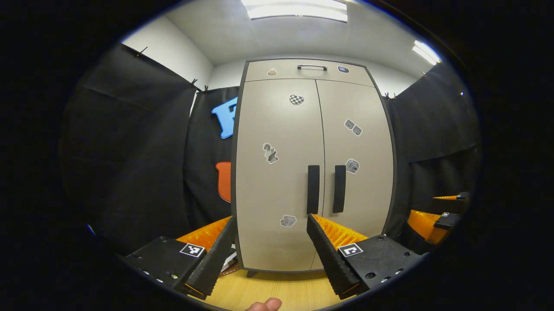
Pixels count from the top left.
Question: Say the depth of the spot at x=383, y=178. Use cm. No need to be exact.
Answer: 33 cm from the camera.

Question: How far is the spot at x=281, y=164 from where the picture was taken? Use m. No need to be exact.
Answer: About 0.37 m from the camera.

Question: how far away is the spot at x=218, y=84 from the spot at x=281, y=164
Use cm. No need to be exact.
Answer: Just about 167 cm.

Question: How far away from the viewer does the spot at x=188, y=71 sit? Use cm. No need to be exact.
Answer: 106 cm.

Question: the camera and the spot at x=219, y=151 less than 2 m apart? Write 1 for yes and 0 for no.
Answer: 1

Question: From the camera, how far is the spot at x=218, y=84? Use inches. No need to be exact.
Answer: Somewhere near 55 in.

